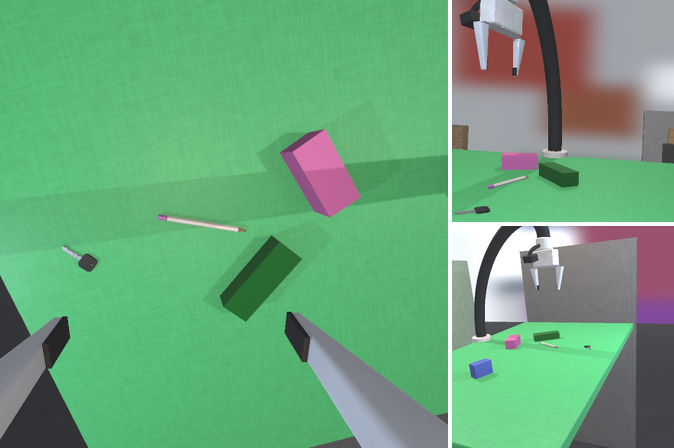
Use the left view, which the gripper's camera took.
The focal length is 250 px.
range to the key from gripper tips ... 27.3 centimeters
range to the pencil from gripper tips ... 23.1 centimeters
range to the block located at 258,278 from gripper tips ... 24.5 centimeters
